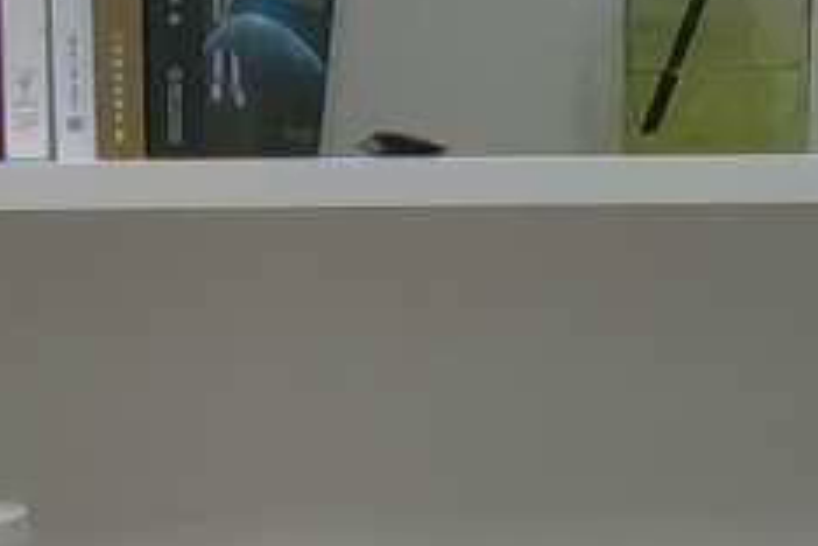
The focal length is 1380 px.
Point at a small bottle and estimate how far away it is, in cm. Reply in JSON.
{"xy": [739, 99], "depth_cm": 68.8}
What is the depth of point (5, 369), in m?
0.768
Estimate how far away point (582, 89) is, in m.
0.751
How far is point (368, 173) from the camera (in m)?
0.505
